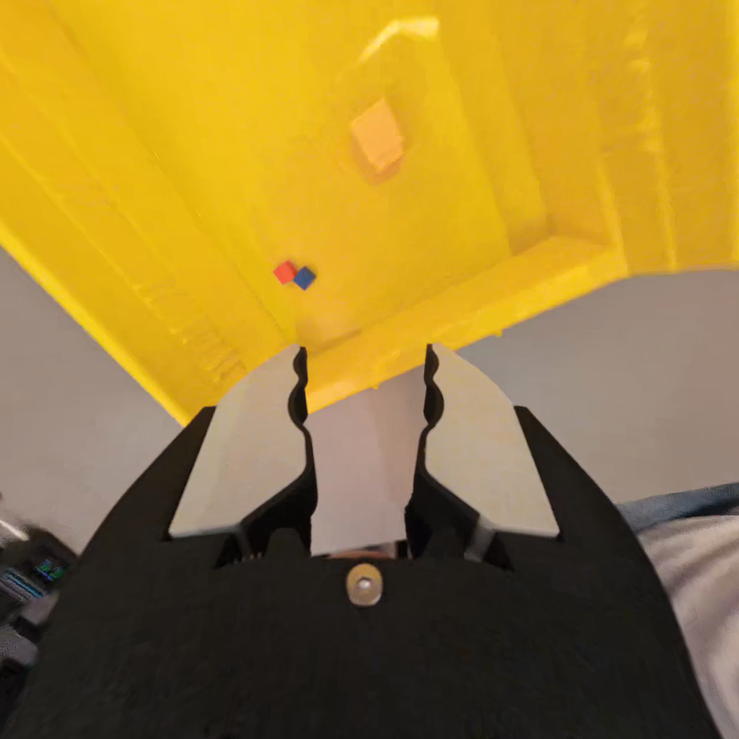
[request] Quick sanity check: the surface at <713, 569> more than 20 cm out from the camera? (Y/N)
[reply] Y.
[request] I'd like the distance from the camera to the surface at <400, 451>.
[reply] The depth is 27.6 cm.
[request] camera to the surface at <254, 94> distance pls
[reply] That's 16.4 cm.
[request] what is distance between the surface at <18, 494> and the surface at <254, 94>
[reply] I get 51.4 cm.
